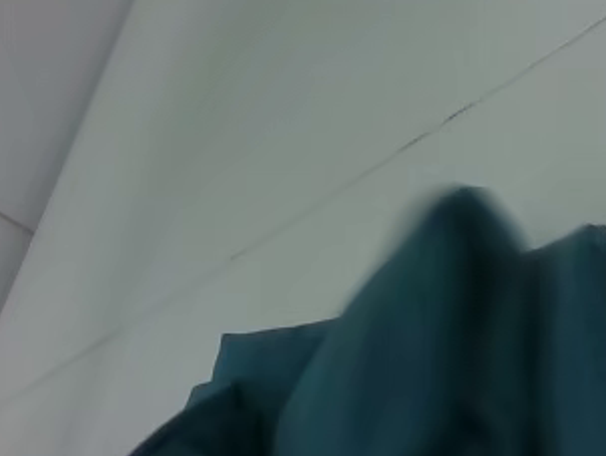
Comparing point (416, 73) with point (37, 240), the nearer to the camera is point (416, 73).
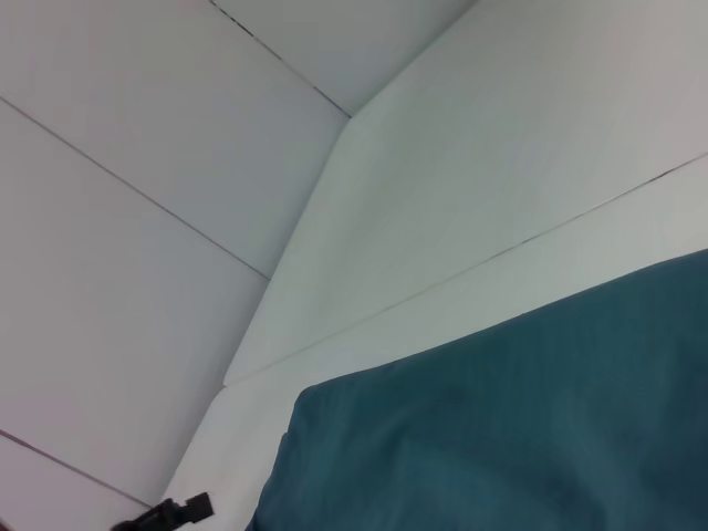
Comparing the shirt at (532, 420) with point (404, 37), the nearer to the camera is the shirt at (532, 420).
